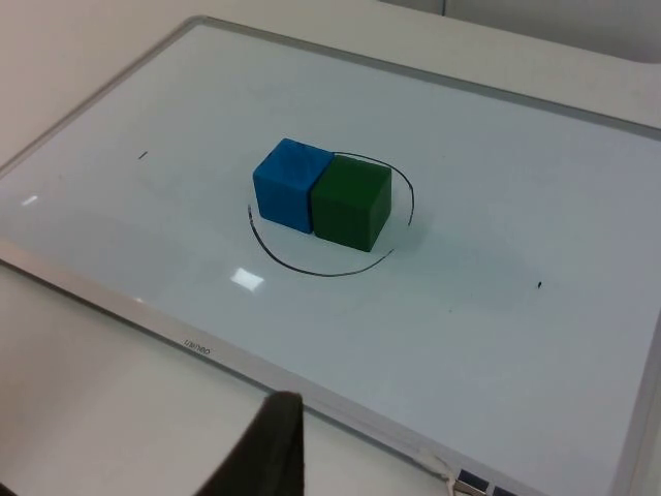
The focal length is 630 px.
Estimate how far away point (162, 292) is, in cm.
48.7
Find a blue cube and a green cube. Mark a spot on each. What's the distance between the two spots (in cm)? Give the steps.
Blue cube: pixel (290, 183), depth: about 48.0 cm
Green cube: pixel (353, 203), depth: about 46.5 cm
Offset across the image: about 5.0 cm
Depth offset = 48.0 - 46.5 = 1.5 cm
Straight-line distance = sqrt(offset across the image^2 + depth offset^2) = sqrt(5.0^2 + 1.5^2) = 5.2 cm
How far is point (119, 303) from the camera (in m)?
0.484
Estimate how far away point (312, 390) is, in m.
0.422
